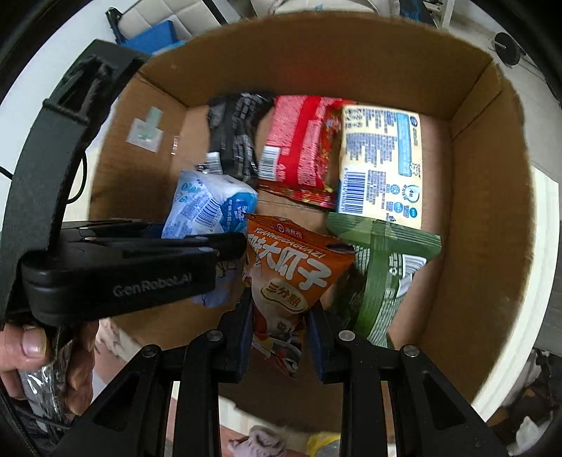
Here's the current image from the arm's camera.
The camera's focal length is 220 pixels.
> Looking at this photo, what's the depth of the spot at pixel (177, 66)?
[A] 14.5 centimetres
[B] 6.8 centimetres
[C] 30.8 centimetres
[A]
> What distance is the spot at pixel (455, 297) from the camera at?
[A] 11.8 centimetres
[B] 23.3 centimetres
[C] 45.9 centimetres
[A]
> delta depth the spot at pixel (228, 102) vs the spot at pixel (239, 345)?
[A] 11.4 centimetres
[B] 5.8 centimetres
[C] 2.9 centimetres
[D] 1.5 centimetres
[A]
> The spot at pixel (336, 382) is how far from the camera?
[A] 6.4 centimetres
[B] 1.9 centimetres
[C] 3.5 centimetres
[A]
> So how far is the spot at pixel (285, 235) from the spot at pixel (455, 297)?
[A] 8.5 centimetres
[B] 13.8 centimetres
[B]
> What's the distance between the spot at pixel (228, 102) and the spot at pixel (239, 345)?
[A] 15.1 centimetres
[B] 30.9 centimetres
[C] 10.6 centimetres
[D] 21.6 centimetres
[D]
